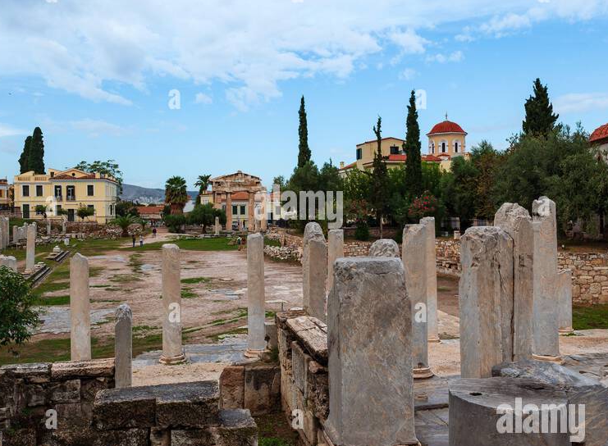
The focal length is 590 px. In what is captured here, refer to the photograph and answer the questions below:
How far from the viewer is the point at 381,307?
482 cm

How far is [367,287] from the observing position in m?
4.81

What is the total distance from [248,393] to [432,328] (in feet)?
16.3

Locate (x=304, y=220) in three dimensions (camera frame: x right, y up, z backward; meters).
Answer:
(0.06, 0.14, -51.67)

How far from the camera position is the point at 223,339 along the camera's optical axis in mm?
14594

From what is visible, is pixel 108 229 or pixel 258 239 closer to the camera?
pixel 258 239

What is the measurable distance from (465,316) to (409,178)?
35.6 meters

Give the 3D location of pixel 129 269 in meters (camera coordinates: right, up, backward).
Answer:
(-9.34, -2.50, -31.58)

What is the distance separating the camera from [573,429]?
17.2 feet

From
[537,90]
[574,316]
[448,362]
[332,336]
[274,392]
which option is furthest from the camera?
[537,90]

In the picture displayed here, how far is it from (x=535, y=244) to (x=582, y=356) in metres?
2.32

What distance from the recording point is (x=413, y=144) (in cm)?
4266

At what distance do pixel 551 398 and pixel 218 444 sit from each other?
305 cm

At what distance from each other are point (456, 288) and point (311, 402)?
18.3 m

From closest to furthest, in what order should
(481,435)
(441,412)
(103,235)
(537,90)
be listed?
1. (481,435)
2. (441,412)
3. (537,90)
4. (103,235)

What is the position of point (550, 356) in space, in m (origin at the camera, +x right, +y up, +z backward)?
(3.69, -2.00, -8.86)

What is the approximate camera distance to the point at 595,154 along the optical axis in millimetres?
32181

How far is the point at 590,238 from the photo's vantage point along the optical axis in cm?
3089

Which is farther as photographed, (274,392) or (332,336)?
(274,392)

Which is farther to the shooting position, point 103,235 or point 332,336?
point 103,235

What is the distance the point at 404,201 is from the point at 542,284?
32.4 meters

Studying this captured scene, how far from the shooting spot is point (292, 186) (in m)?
49.5

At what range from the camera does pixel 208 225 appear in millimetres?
70748
